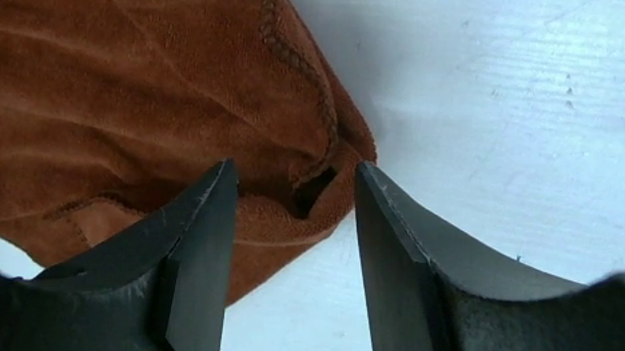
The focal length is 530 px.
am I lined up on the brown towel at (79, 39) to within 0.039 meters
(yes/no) no
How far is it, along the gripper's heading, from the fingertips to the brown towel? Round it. roughly 0.08 meters
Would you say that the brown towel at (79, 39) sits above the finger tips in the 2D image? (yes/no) yes
